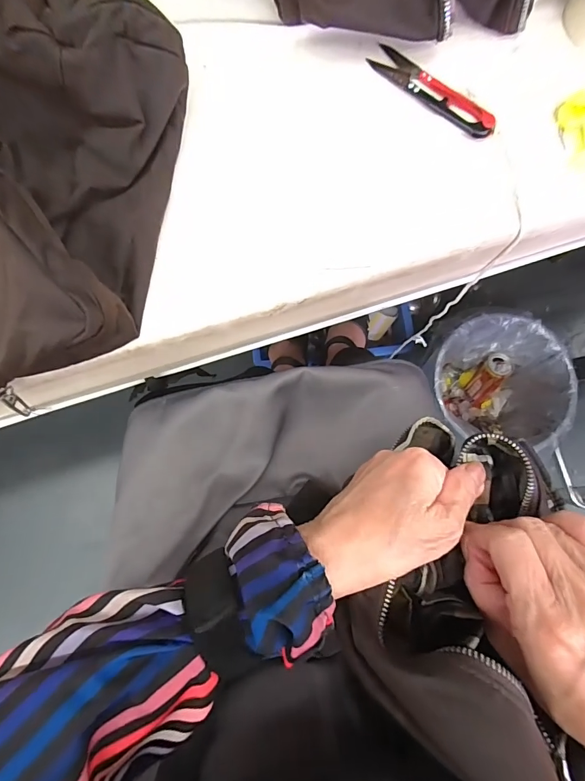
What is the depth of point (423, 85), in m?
0.27
